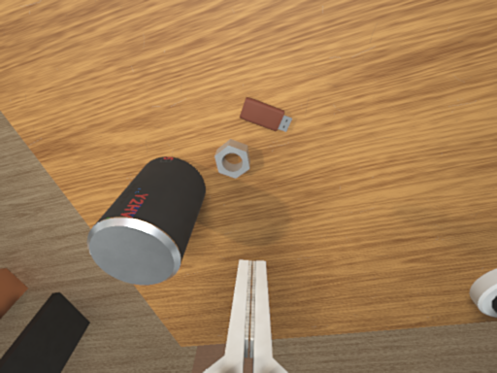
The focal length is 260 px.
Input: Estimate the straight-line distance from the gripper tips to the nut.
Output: around 14.2 cm
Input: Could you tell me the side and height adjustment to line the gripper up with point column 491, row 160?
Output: 23.5 cm right; 0.8 cm up
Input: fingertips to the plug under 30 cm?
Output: yes
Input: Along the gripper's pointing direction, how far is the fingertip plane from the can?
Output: around 4.4 cm
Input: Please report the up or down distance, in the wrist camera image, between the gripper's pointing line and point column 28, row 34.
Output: 11.7 cm up
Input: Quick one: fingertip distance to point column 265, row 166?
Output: around 14.8 cm
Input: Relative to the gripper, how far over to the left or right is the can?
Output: 7.6 cm left
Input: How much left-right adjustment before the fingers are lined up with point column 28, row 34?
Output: 19.7 cm left
